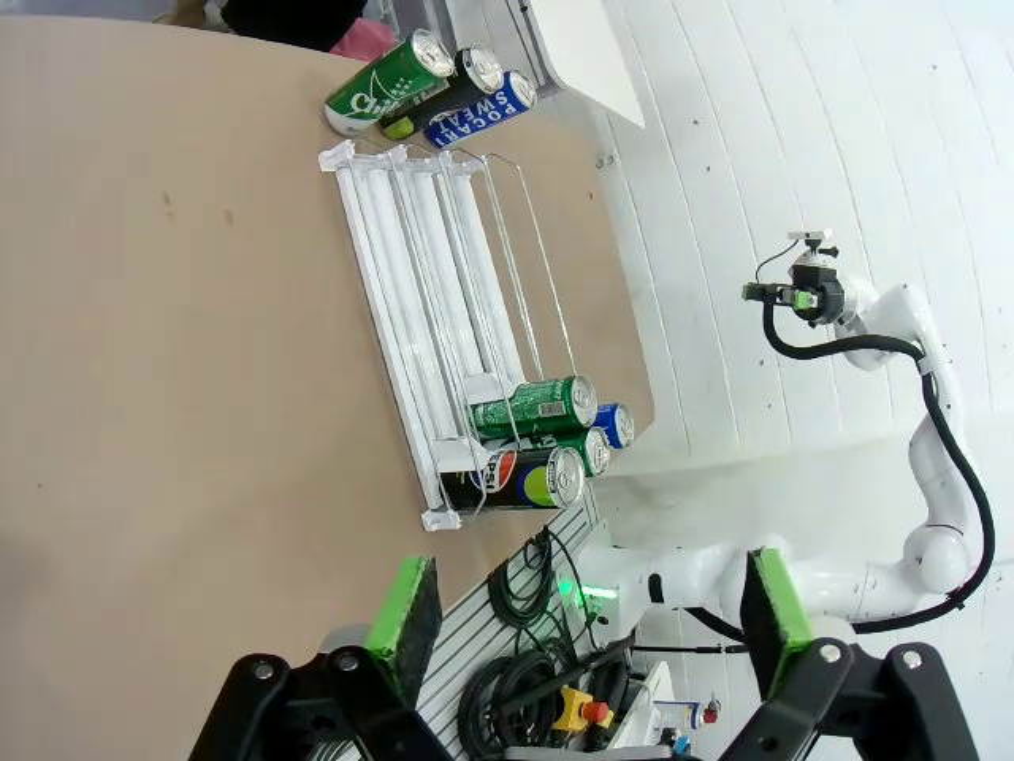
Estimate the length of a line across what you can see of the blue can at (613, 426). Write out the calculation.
True size ≈ 4.8 cm
Opposite edges: (613, 403), (613, 447)
Size in the image = 447 - 403 = 44 px
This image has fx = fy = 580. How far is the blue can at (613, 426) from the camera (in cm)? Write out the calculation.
Depth = focal length · true size / size in the image = 580 · 4.8 / 44 = 63.3 cm
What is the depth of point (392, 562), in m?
0.506
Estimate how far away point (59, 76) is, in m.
0.279
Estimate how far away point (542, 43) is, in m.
0.993
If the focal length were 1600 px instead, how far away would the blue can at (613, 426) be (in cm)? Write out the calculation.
Depth = focal length · true size / size in the image = 1600 · 4.8 / 44 = 174.5 cm
